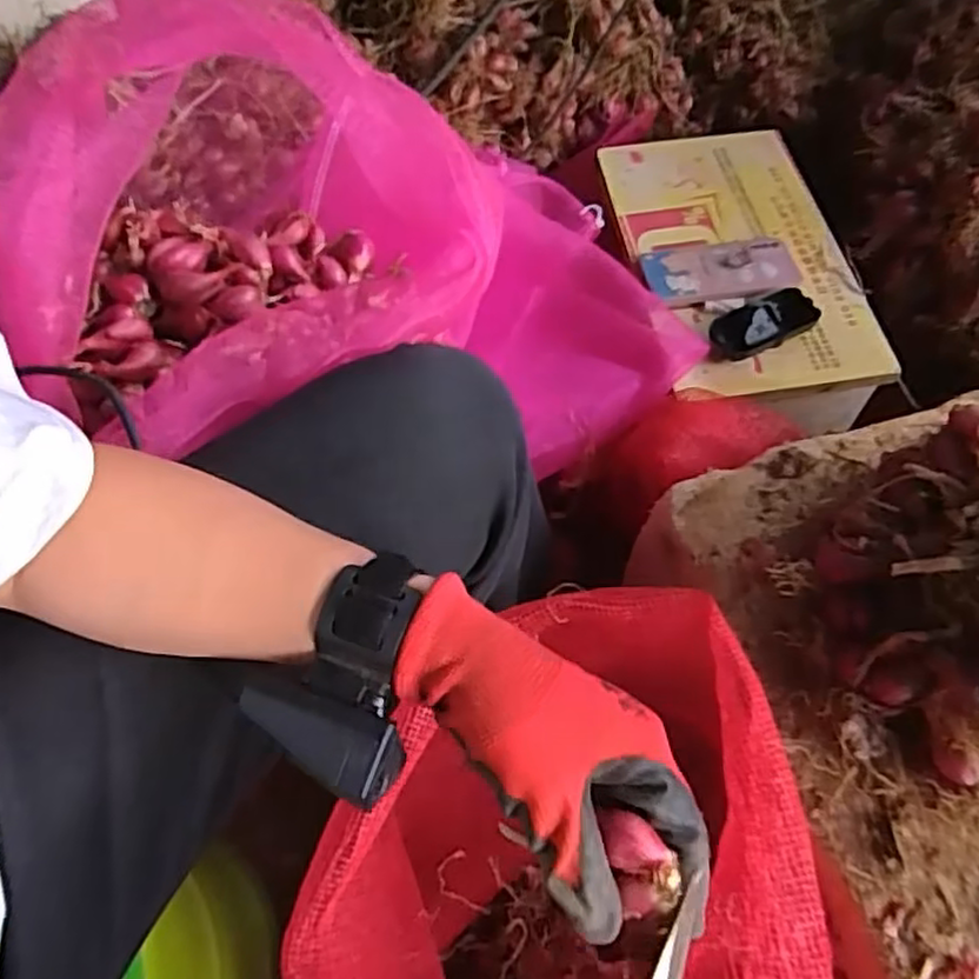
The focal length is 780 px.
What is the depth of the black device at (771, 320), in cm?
78.6
